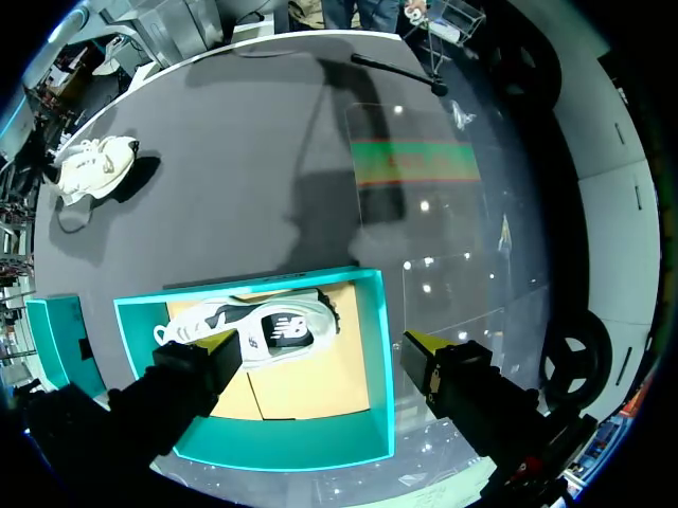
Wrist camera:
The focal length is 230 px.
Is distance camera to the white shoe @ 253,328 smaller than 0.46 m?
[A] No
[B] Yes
B
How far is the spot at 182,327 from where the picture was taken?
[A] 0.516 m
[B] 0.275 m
B
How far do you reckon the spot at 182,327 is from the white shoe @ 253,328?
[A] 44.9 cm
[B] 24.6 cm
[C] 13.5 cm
C
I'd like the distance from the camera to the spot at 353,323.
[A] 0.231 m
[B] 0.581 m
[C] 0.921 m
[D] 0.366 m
D
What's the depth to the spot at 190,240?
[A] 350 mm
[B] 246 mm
A
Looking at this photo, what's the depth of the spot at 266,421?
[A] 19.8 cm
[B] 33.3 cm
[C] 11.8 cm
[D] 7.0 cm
B
